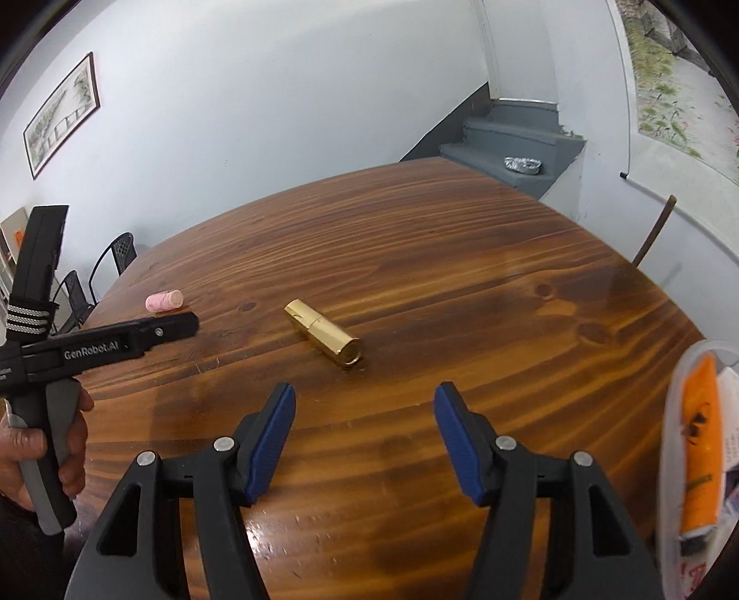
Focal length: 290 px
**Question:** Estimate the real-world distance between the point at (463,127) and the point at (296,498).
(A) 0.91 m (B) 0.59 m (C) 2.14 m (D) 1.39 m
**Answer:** C

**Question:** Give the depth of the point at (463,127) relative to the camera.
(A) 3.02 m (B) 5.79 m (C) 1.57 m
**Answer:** C

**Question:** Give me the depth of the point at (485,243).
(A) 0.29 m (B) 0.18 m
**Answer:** A

